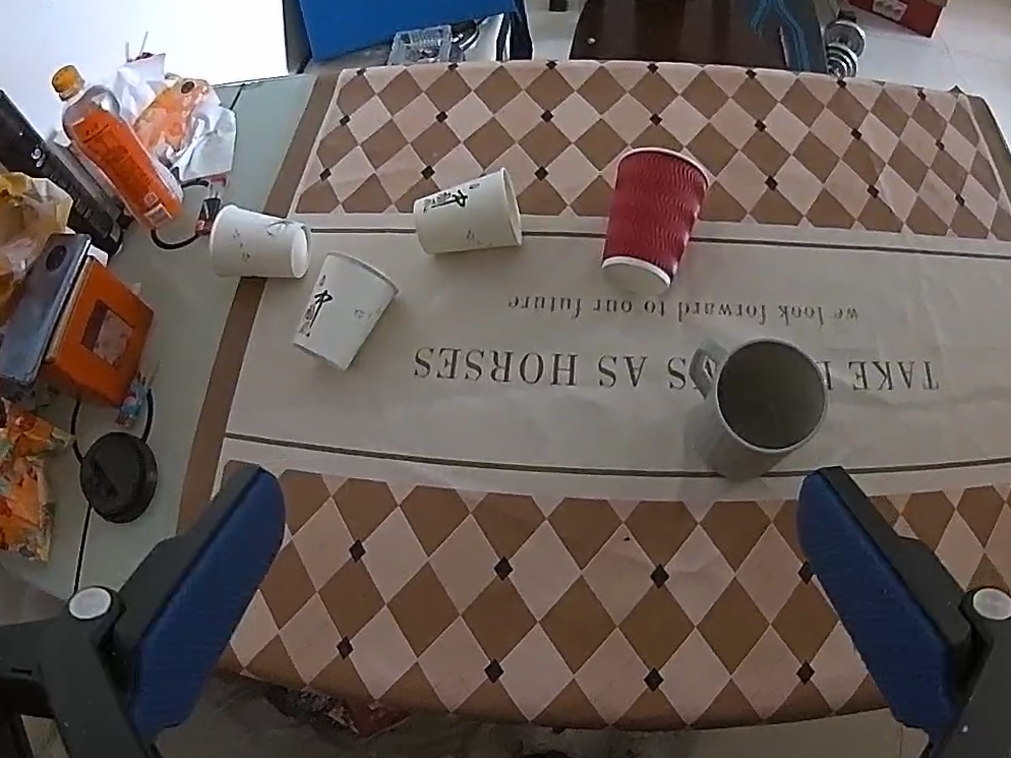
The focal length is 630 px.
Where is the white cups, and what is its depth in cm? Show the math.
Position in the image: (466, 225)
Edges: (415, 229), (517, 206)
Span in the image = √((517 - 415)² + (229 - 206)²) = 105 px
Real span ≈ 9.6 cm
Depth = focal length · real span / span in the image = 630 · 9.6 / 105 = 57.6 cm
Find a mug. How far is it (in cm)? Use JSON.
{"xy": [766, 406], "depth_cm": 45.7}
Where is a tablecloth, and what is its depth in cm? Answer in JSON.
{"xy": [634, 564], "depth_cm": 44.5}
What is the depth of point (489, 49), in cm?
120.2
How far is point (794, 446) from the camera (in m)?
0.385
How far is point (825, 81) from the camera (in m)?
0.689
